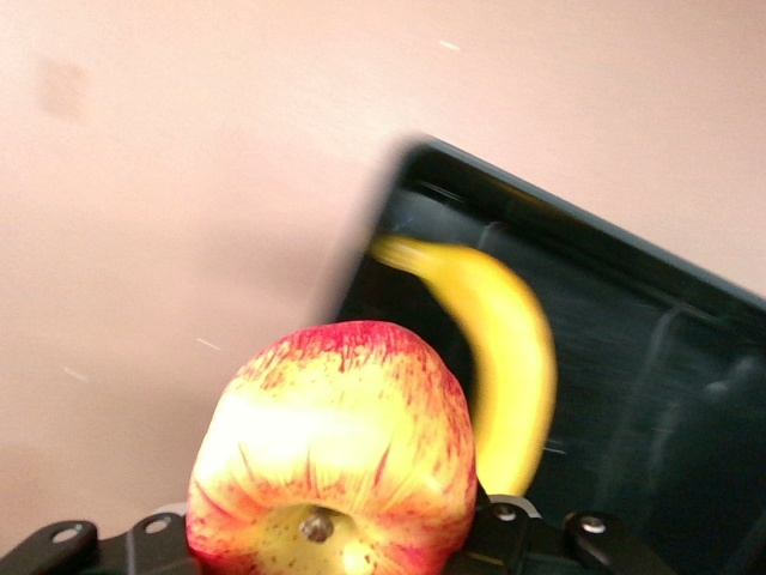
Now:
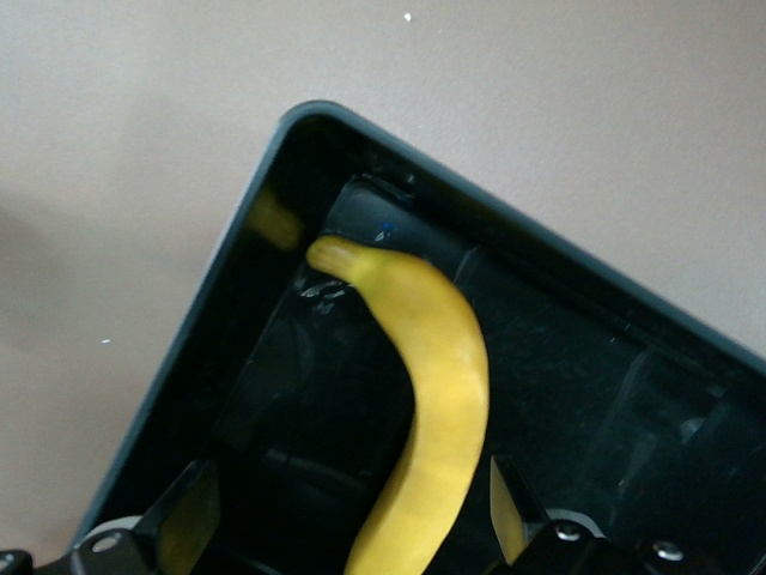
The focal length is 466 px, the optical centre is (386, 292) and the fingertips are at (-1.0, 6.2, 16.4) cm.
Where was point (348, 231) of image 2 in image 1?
[410, 231]
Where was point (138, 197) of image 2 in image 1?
[227, 214]
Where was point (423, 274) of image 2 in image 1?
[485, 264]
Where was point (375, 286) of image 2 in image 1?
[446, 278]
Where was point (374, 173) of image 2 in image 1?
[429, 179]
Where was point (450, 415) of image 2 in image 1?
[521, 379]
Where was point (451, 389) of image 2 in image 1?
[520, 358]
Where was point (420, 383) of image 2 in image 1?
[493, 355]
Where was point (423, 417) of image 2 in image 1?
[497, 383]
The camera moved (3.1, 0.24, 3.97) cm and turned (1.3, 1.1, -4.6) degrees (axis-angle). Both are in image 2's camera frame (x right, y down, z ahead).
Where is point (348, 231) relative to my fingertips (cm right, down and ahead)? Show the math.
In image 1: (410, 231)
Lens distortion: small
With the camera's turn undone = (410, 231) rotated by (-1.3, -1.1, 4.6) degrees = (405, 244)
Parallax in x = 405 - 348 = 57 px
Pixels from centre = 405 - 386 = 19 px
Depth = (focal length * move right - pixels from centre * move ahead) / parallax = (466 * 3.1 - 19 * 3.97) / 57 = (1444.6 - 75.43) / 57 = 1369.17 / 57 = 24.0 cm
Right of the camera = (x - centre x) * depth / focal length = (348 - 386) * 24.0 / 466 = -2.0 cm
Down from the camera = (y - centre y) * depth / focal length = (231 - 292) * 24.0 / 466 = -3.1 cm
From the fingertips = (right, down, depth) - fingertips = (-2.0, -3.1, 24.0) - (-1.0, 6.2, 16.4) = (-1.0, -9.3, 7.6) cm
Is that point where the fingertips would close? no
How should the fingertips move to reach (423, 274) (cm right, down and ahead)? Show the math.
In image 1: (485, 264)
Lens distortion: small
With the camera's turn undone = (485, 264) rotated by (-1.3, -1.1, 4.6) degrees = (477, 282)
Parallax in x = 477 - 423 = 54 px
Pixels from centre = 477 - 386 = 91 px
Depth = (focal length * move right - pixels from centre * move ahead) / parallax = (466 * 3.1 - 91 * 3.97) / 54 = (1444.6 - 361.27) / 54 = 1083.33 / 54 = 20.1 cm
Right of the camera = (x - centre x) * depth / focal length = (423 - 386) * 20.1 / 466 = 1.6 cm
Down from the camera = (y - centre y) * depth / focal length = (274 - 292) * 20.1 / 466 = -0.8 cm
From the fingertips = (right, down, depth) - fingertips = (1.6, -0.8, 20.1) - (-1.0, 6.2, 16.4) = (2.6, -7.0, 3.7) cm
Is that point where the fingertips would close? no
